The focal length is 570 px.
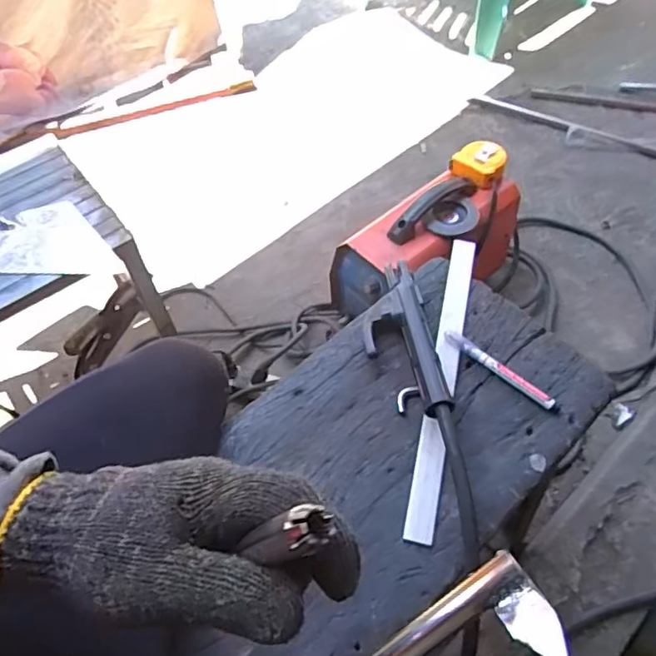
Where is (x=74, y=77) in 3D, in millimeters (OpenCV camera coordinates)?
(-622, -614, 1403)

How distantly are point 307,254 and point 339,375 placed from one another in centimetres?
64.1

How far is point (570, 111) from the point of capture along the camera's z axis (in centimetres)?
143.5

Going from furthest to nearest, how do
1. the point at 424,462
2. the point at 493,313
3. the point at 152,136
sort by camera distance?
the point at 152,136 → the point at 493,313 → the point at 424,462

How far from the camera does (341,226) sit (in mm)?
1244

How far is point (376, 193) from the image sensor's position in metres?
1.301

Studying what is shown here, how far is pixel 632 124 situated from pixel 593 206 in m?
0.302

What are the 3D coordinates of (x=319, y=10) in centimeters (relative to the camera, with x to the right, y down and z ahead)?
(-2.6, -95.3, 171.6)

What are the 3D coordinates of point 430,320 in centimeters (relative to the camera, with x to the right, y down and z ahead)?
(11.5, -0.8, 64.0)

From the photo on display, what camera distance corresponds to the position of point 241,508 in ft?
0.865

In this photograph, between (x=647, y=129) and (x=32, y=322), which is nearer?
(x=32, y=322)

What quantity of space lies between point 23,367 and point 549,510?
96.6 cm

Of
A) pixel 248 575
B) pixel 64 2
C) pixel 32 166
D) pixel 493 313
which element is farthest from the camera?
pixel 64 2

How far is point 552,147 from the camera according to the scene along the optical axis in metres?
1.374

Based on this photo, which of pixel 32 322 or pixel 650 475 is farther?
pixel 32 322

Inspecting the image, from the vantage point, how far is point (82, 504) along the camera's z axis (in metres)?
0.274

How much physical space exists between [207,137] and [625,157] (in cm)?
104.0

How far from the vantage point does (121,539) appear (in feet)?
0.848

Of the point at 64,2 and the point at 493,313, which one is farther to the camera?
the point at 64,2

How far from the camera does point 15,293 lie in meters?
0.659

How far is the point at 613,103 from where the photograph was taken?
1.440 m

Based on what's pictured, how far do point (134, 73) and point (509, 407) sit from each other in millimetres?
1363

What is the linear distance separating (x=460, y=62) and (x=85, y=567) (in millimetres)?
1604
